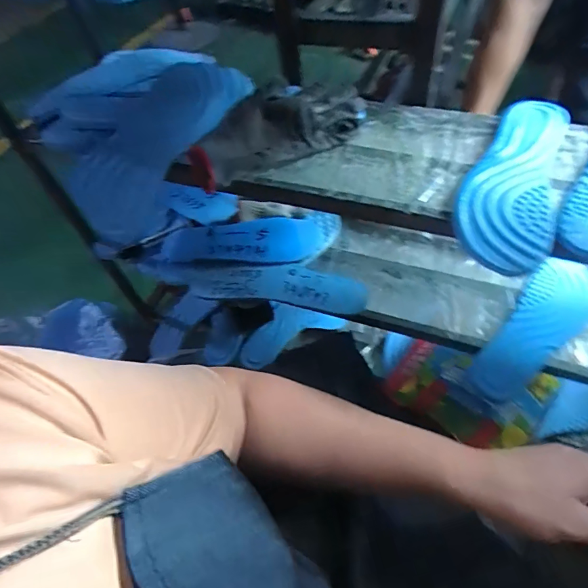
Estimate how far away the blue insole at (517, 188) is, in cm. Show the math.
Endpoints: (522, 101), (500, 274)
Actual size: about 17.3 cm
Size in pixels = sqrt((522 - 500)^2 + (274 - 101)^2) = 174 px
Focal length: about 390 px
Distance = focal length * actual size / size in pixels = 390 * 17.3 / 174 = 38.8 cm
